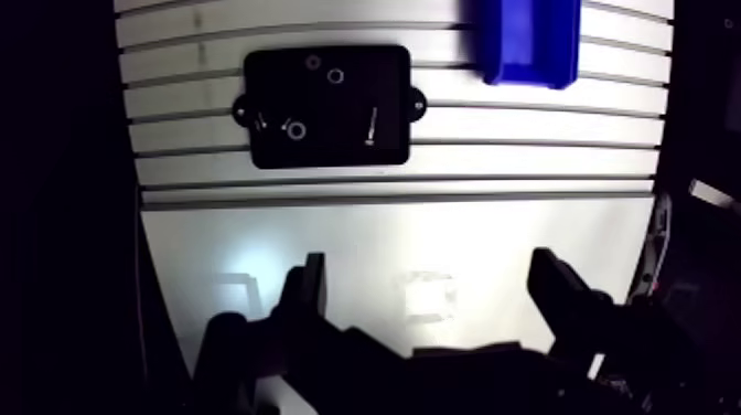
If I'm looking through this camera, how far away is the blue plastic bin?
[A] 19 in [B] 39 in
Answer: A
